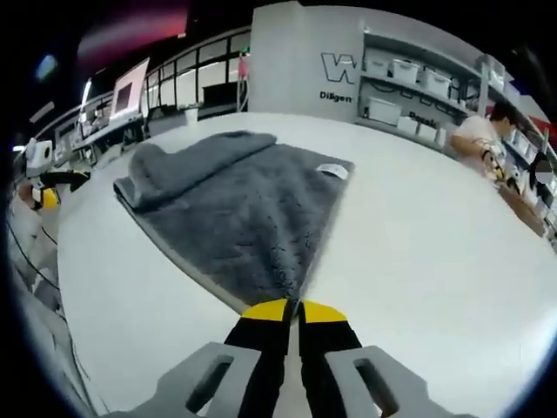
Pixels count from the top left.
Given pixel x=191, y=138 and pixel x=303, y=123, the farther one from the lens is pixel x=303, y=123.
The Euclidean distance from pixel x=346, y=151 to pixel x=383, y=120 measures 226 centimetres.
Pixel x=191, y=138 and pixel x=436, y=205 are 66 centimetres apart.
